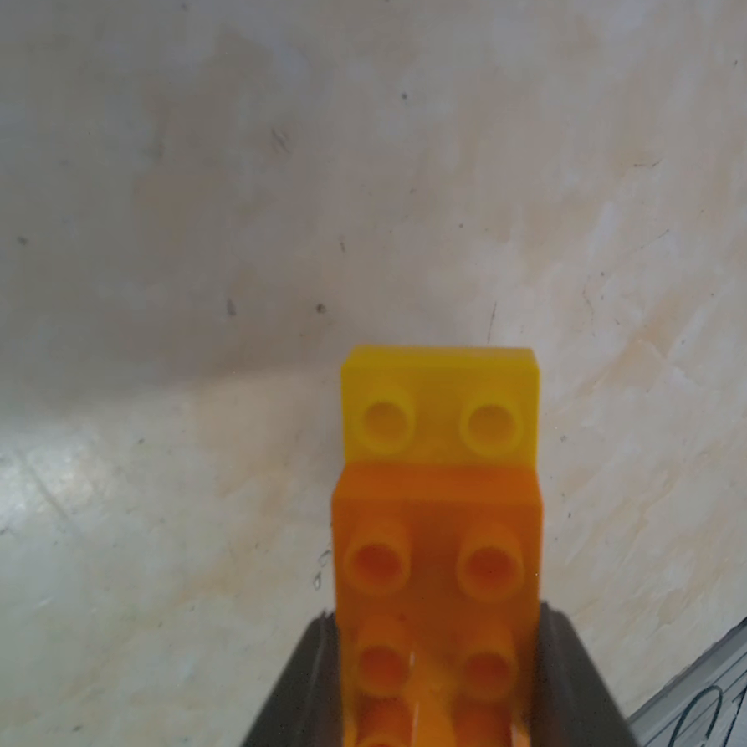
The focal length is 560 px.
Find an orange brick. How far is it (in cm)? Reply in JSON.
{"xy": [437, 538], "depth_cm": 8.1}
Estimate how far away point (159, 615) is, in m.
0.130
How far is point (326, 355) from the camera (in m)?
0.134
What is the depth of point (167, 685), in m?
0.138
